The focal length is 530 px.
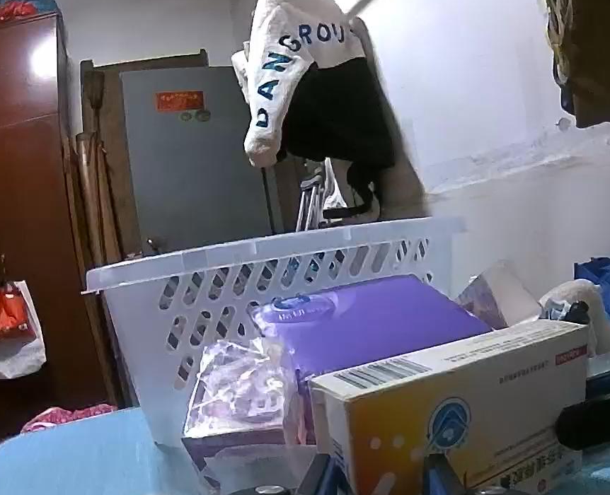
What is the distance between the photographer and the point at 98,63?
3.013 m

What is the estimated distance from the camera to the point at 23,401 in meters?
2.249

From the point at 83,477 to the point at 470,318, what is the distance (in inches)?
10.65

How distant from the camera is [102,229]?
276.8cm

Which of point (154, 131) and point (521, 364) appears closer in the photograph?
point (521, 364)

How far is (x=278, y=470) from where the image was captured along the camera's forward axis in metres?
0.175

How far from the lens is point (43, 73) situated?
2382 mm

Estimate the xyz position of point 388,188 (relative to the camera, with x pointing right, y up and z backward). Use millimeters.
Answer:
(273, 199, -1733)

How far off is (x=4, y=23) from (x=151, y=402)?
282.2 cm

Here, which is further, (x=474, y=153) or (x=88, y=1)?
(x=88, y=1)

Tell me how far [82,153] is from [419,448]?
3.020 m

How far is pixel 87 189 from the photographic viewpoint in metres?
2.753

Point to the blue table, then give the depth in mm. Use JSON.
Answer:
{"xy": [46, 480], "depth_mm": 310}

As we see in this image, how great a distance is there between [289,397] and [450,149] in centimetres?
129.7

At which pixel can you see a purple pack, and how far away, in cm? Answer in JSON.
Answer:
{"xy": [378, 324], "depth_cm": 28.1}

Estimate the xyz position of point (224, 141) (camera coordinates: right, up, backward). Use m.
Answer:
(-0.471, 0.621, -3.011)

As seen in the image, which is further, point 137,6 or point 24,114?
point 137,6

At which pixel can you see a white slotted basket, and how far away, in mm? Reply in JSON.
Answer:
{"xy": [265, 282], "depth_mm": 349}

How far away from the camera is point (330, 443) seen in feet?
0.470

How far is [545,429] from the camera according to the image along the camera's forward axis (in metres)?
0.181
